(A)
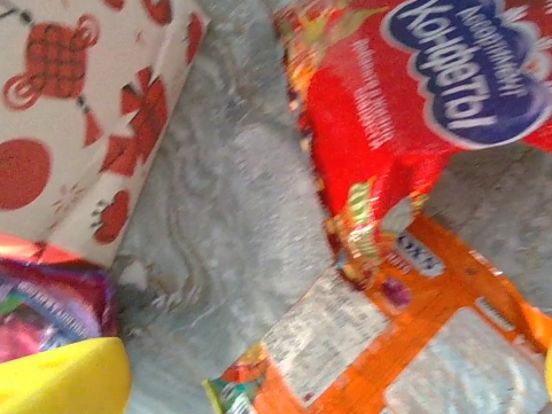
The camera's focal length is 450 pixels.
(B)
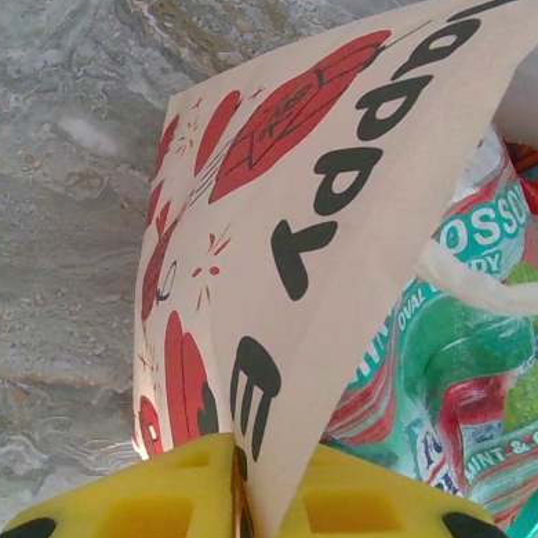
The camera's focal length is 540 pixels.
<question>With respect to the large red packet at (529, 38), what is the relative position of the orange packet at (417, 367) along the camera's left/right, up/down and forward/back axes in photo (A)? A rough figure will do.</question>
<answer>left: 0.05 meters; down: 0.16 meters; forward: 0.02 meters</answer>
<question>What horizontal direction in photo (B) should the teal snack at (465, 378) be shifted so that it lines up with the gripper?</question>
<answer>left</answer>
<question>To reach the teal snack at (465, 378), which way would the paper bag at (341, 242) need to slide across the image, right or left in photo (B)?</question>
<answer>right</answer>
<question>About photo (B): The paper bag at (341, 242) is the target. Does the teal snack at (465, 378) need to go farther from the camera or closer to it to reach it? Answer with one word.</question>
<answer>closer</answer>
